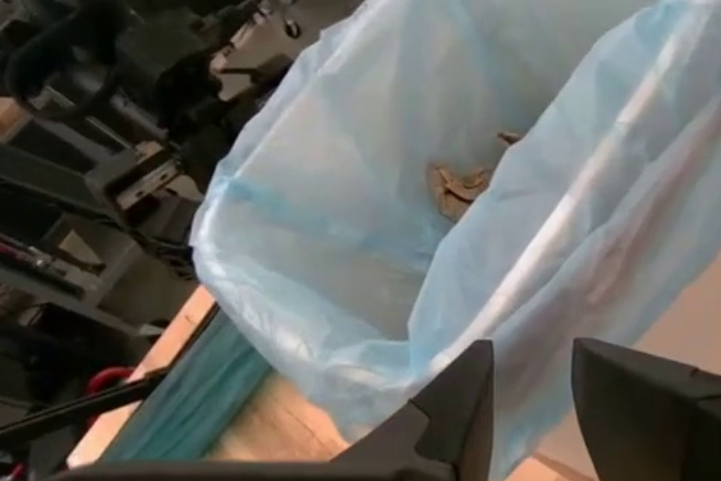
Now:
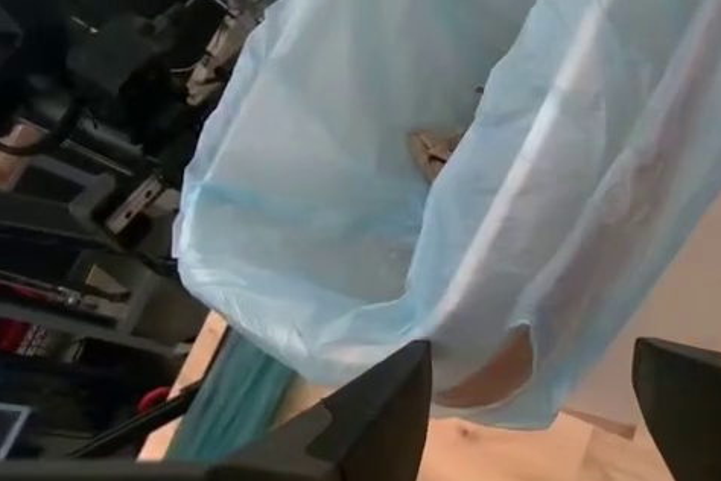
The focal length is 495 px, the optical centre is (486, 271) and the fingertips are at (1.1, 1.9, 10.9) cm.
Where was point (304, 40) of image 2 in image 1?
[354, 63]
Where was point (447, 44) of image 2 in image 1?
[481, 88]
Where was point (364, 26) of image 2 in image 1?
[409, 60]
